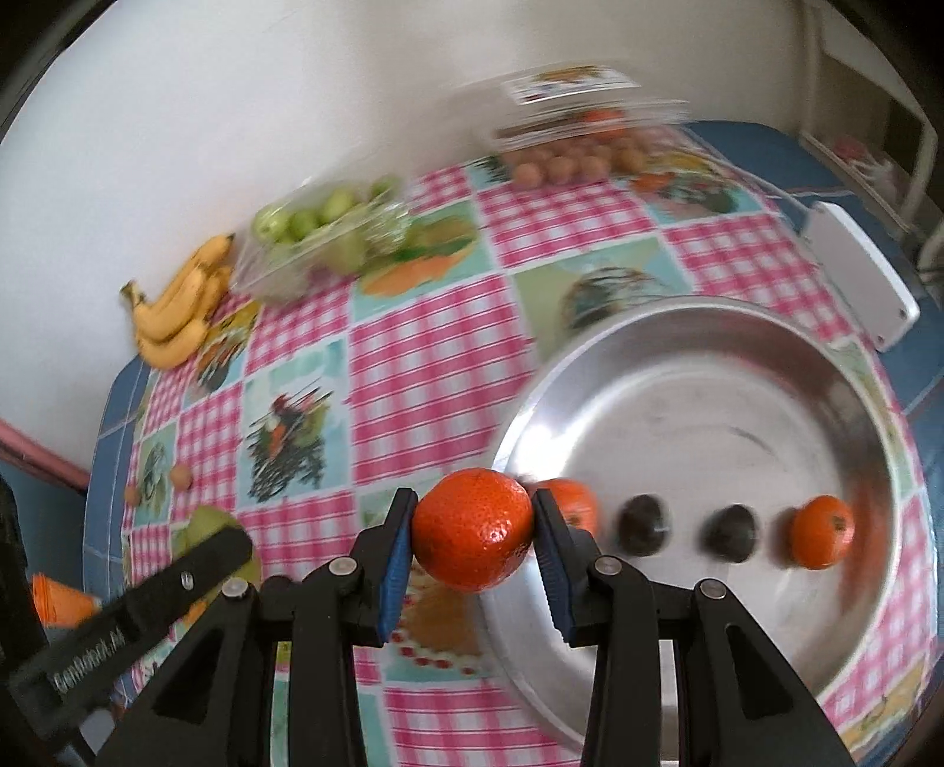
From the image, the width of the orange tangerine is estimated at 4 centimetres.
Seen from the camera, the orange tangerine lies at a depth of 10 centimetres.
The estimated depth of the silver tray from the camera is 17 centimetres.
